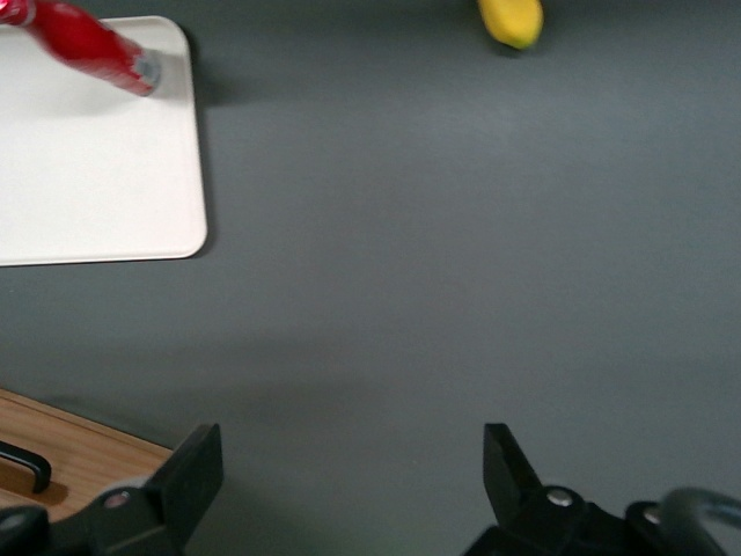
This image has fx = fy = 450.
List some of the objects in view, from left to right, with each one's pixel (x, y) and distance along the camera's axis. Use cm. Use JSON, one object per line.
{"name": "red bottle", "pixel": [72, 36], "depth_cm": 37.7}
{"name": "white tray", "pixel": [92, 169], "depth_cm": 51.7}

